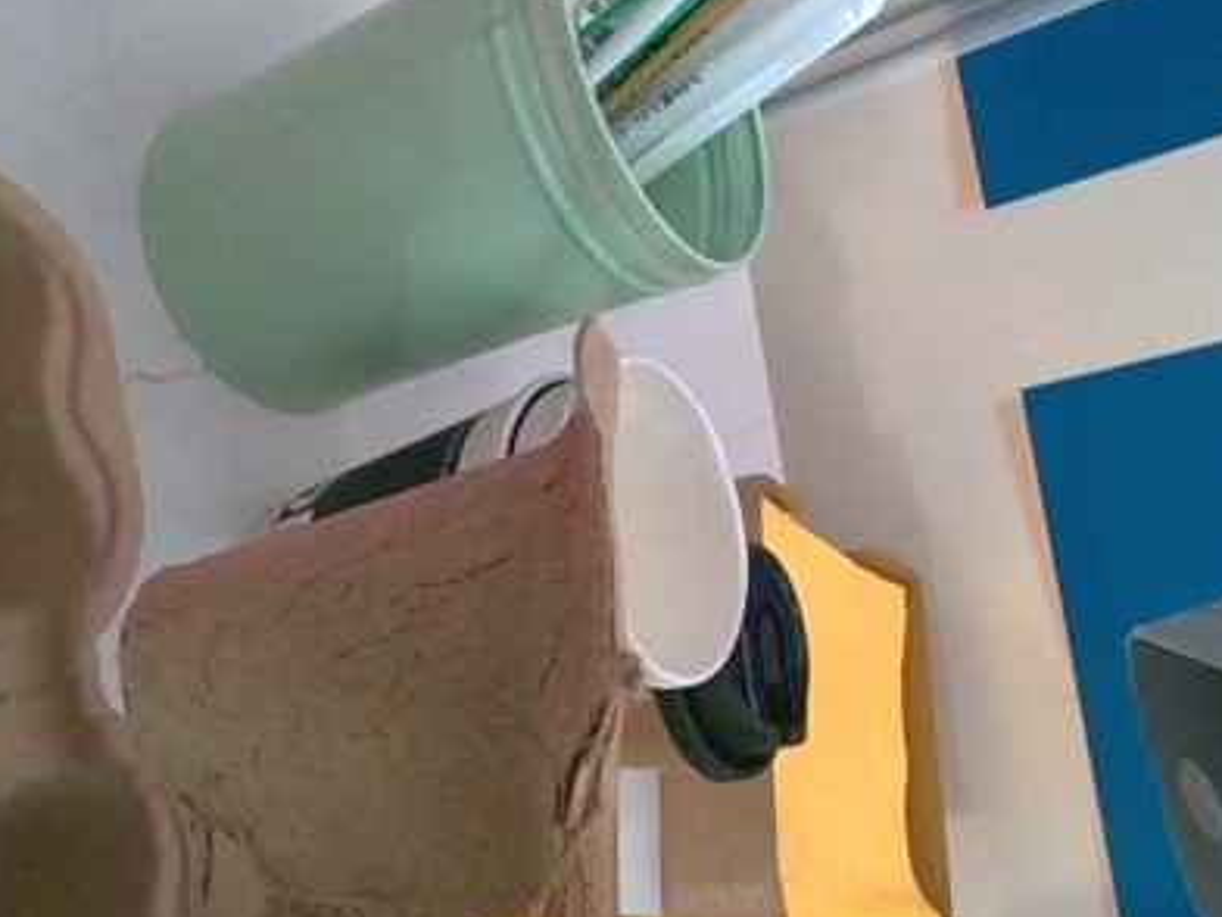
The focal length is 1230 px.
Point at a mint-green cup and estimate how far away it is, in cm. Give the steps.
Pixel: (416, 198)
Opposite edges: (358, 22), (528, 335)
Size in pixels = √((528 − 358)² + (335 − 22)²) = 356 px
Physical size ≈ 9.4 cm
Depth = focal length × physical size / size in pixels = 1230 × 9.4 / 356 = 32.5 cm
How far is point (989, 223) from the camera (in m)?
0.73
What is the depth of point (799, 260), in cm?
79.6
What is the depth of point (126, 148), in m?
0.36
